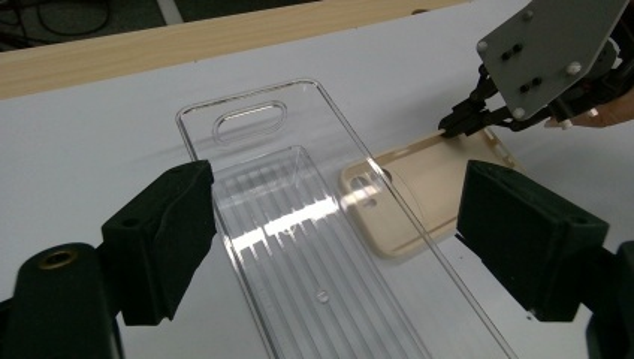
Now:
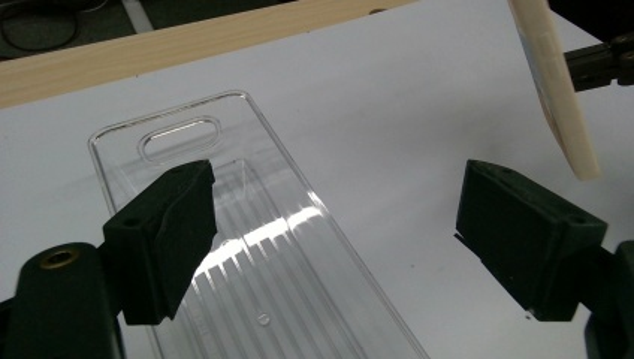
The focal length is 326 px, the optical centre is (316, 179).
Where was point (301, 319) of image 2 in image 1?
[357, 298]
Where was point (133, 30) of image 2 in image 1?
[163, 19]
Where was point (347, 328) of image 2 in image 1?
[400, 310]
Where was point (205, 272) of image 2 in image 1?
[266, 248]
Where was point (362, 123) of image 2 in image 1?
[410, 118]
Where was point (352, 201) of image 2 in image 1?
[402, 191]
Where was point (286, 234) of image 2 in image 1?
[338, 217]
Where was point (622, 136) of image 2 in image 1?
out of view
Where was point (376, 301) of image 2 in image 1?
[427, 287]
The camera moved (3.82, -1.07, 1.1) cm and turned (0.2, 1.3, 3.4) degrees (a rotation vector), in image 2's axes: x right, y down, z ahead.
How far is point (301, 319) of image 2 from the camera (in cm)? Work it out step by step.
Match in image 1: (357, 298)
Lens distortion: small
With the camera's turn undone = (357, 298) rotated by (-0.2, -1.3, -3.4) degrees = (357, 297)
Parallax in x = 357 - 301 = 56 px
Pixels from centre = 357 - 316 = 41 px
Depth = (focal length · move right - pixels from centre · move ahead) / parallax = (326 · 3.82 - 41 · 1.1) / 56 = (1245.32 - 45.1) / 56 = 1200.22 / 56 = 21.4 cm
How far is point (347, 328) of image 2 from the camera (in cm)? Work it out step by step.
Match in image 1: (400, 310)
Lens distortion: small
With the camera's turn undone = (400, 310) rotated by (-0.2, -1.3, -3.4) degrees = (400, 306)
Parallax in x = 400 - 347 = 53 px
Pixels from centre = 400 - 316 = 84 px
Depth = (focal length · move right - pixels from centre · move ahead) / parallax = (326 · 3.82 - 84 · 1.1) / 53 = (1245.32 - 92.4) / 53 = 1152.92 / 53 = 21.8 cm
